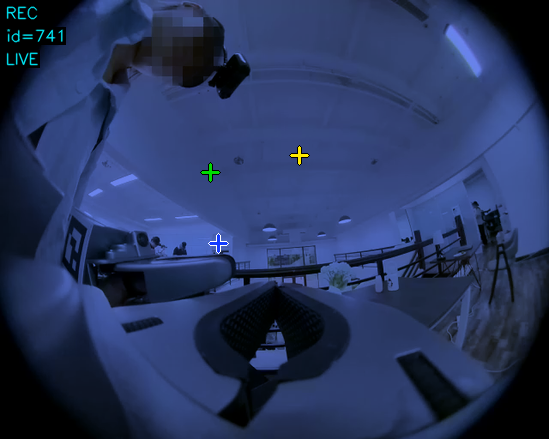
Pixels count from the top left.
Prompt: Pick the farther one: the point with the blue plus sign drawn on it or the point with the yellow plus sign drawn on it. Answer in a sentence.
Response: The point with the blue plus sign drawn on it is farther.

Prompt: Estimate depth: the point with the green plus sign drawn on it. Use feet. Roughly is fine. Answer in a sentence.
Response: I'd say 10 feet.

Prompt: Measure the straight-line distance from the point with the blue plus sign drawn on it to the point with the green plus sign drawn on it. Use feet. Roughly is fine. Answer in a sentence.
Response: It's about 12 feet.

